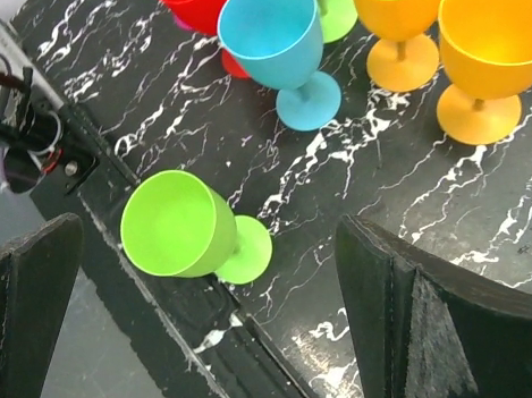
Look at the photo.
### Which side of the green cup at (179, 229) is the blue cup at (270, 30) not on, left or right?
left

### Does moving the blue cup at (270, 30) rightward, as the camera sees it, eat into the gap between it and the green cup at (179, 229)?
no

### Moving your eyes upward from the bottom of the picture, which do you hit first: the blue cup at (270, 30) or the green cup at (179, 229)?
the green cup

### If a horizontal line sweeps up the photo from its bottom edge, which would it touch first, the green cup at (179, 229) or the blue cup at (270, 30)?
the green cup

